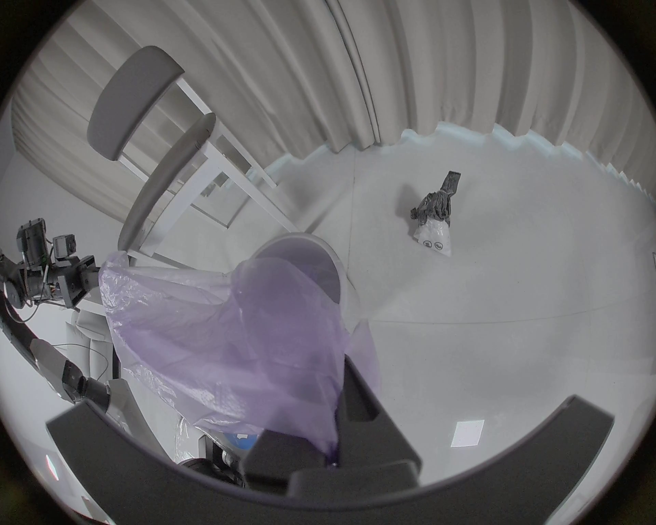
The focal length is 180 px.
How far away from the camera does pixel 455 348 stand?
0.343m

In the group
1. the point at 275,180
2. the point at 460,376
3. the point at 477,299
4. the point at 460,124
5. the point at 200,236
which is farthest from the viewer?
the point at 200,236

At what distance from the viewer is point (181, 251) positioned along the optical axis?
39.32 inches

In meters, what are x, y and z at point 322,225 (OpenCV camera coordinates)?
(-0.017, -0.130, 0.612)

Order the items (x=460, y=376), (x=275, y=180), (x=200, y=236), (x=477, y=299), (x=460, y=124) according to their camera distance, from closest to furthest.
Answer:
(x=460, y=376) → (x=477, y=299) → (x=460, y=124) → (x=275, y=180) → (x=200, y=236)

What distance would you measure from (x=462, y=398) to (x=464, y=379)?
0.157 ft

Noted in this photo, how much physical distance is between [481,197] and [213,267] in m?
1.135

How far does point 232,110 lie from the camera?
56.5cm

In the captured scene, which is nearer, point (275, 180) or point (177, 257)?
point (275, 180)

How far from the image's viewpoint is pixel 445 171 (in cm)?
50.2

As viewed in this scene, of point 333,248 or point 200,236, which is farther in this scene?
point 200,236

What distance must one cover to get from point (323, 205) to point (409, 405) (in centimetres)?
67.7

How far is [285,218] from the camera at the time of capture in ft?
1.656

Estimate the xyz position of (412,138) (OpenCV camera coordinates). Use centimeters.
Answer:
(35.9, -51.9, 60.2)

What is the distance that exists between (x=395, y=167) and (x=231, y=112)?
2.410ft

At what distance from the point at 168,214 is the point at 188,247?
85.6 cm

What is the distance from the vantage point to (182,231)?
42.95 inches

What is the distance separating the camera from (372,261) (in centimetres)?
50.1

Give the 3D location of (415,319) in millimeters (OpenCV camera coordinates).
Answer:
(223, 142, 405)

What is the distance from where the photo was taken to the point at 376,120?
527mm

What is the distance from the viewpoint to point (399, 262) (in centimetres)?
46.9

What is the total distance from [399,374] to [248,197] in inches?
38.97
